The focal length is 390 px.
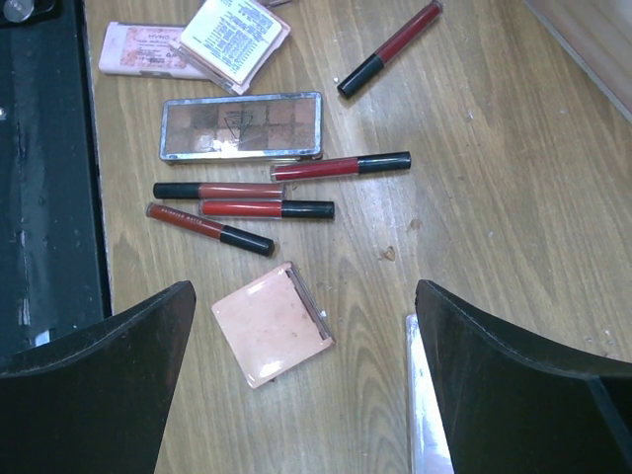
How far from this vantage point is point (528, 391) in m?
0.069

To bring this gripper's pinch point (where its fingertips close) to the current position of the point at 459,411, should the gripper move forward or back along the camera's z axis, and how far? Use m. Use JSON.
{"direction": "back", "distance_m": 0.045}

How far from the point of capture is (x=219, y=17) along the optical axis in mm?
301

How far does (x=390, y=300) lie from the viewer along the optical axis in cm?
27.6

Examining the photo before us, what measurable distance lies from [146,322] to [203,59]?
0.838 feet

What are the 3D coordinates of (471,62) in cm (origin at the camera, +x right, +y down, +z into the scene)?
(11.8, -13.7, 29.8)

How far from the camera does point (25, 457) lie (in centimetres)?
6.7

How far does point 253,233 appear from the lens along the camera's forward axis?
0.289m

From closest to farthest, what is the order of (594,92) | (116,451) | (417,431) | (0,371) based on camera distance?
(0,371)
(116,451)
(417,431)
(594,92)

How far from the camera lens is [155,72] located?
321 millimetres

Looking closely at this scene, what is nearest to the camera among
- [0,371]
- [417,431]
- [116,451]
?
[0,371]

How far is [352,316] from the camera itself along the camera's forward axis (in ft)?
0.912

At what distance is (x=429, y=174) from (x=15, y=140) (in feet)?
1.154

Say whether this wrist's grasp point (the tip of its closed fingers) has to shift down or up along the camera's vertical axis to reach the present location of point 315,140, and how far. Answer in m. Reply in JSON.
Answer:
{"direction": "up", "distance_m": 0.093}

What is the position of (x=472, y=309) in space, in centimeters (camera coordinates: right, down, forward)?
(4.4, 2.0, 11.0)

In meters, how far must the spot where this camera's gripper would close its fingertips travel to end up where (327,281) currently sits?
0.136

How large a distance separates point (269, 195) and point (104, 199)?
0.141 meters

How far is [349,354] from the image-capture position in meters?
0.274

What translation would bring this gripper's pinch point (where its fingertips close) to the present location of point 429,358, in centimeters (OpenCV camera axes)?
(4.4, 2.1, -1.7)

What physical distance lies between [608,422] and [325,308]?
232 millimetres

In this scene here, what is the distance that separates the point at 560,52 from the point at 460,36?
75 millimetres

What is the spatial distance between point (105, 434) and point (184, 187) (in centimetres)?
23.3

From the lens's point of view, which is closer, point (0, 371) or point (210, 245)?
point (0, 371)

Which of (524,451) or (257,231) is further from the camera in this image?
(257,231)

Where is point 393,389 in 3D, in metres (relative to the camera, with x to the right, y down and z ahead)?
(0.052, 0.104, 0.267)

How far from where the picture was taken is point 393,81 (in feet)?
0.993
